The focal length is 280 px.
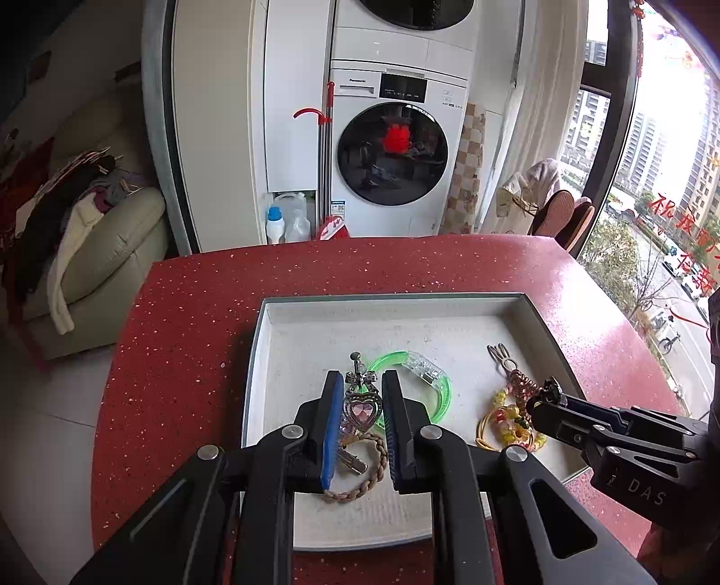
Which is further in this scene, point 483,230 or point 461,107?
point 483,230

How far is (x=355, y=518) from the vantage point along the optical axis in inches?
5.98

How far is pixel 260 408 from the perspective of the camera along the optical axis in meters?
0.203

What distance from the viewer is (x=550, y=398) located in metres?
0.143

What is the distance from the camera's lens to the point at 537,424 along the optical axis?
137 mm

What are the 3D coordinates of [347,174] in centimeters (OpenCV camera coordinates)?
(-6.9, -57.5, 110.1)

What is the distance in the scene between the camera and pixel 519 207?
90.0 centimetres

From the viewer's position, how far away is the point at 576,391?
201 millimetres

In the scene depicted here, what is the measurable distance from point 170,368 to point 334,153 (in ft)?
3.488

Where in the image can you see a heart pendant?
(360, 411)

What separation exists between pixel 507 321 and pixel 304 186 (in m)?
1.113

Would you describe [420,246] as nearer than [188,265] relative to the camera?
No

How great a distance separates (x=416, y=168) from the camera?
111.9 centimetres

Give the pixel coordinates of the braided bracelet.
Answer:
(360,488)

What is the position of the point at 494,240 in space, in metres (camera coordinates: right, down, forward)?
(0.231, -0.120, 0.442)

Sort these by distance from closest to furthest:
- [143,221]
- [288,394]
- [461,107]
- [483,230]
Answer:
1. [288,394]
2. [143,221]
3. [461,107]
4. [483,230]

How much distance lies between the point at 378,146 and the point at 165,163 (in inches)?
32.90

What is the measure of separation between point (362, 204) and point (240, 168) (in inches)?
23.97

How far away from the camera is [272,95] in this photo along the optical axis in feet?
2.685
